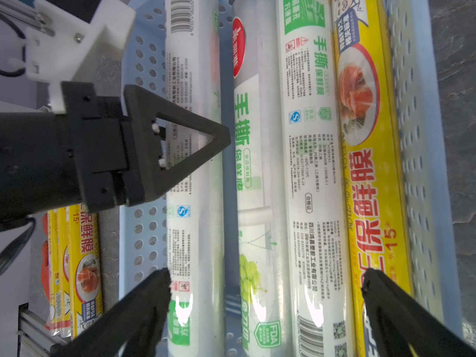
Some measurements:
Q: How should I move, left or right, to get my gripper in line with the light blue basket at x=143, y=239?
A: left
Q: How far forward until the jaws are level with the light blue basket (millimetres)?
A: 99
